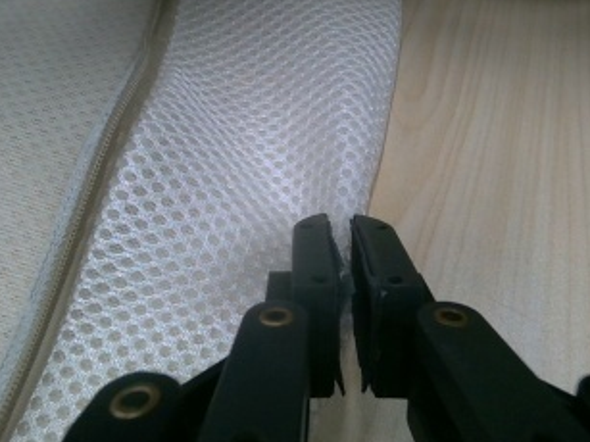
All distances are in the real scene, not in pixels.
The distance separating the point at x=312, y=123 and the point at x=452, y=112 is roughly 2.4 inches.
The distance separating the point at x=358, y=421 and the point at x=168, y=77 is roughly 4.4 inches.
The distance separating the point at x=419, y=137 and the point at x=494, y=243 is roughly 1.7 inches.
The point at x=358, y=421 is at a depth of 4.0 inches.
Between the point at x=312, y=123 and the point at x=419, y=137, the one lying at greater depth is the point at x=419, y=137.
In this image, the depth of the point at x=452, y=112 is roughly 5.8 inches.
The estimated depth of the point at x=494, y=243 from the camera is 5.0 inches.
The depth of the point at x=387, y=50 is 5.7 inches.
